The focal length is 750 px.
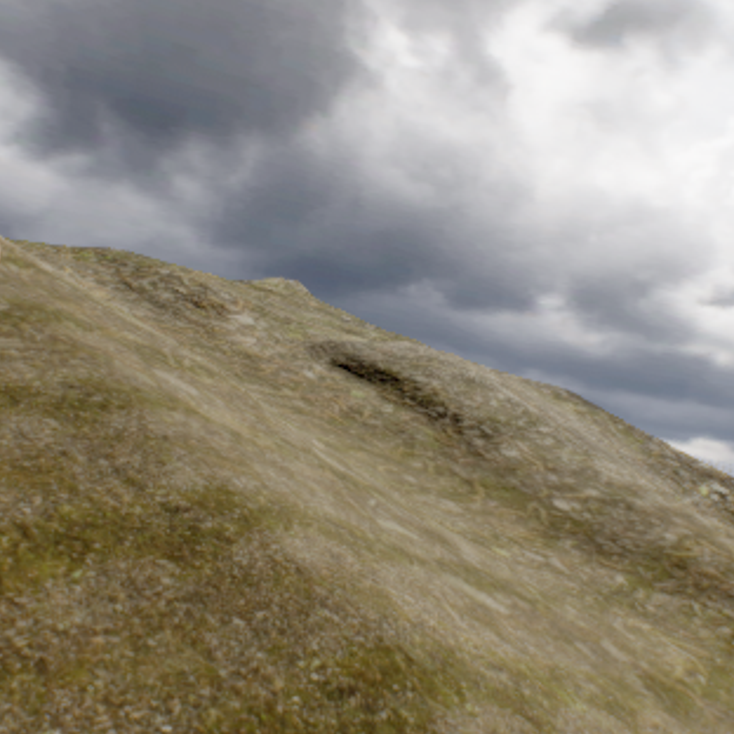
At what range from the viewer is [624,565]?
22653 mm

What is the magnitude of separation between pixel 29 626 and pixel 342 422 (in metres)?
21.9

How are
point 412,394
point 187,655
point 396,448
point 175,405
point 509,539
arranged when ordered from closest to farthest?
point 187,655, point 175,405, point 509,539, point 396,448, point 412,394

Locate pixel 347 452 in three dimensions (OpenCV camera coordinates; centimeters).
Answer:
(-62, 267, 2414)

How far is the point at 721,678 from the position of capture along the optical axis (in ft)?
56.4

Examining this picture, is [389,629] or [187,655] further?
[389,629]

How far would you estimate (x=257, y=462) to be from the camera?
40.1 ft

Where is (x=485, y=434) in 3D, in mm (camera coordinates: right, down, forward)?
(4820, 2640, 30580)

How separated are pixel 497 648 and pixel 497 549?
31.3 feet

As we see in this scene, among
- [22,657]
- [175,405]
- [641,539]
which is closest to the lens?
[22,657]

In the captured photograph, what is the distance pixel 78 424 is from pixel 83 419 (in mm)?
155

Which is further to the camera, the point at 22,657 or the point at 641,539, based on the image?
the point at 641,539

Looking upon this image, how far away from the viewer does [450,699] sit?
320 inches

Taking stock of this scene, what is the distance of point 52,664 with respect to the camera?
6773 millimetres

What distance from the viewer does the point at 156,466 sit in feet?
33.3

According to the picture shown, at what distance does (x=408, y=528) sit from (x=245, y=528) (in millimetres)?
6353

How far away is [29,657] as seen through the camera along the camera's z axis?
675cm

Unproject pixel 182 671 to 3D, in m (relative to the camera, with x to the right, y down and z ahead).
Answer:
(-1.70, 2.80, 7.20)

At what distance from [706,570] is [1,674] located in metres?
21.4

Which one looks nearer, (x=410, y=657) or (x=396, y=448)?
(x=410, y=657)

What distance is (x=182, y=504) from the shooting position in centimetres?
957

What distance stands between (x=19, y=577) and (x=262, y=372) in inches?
944

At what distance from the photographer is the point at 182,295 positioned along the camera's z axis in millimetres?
40024
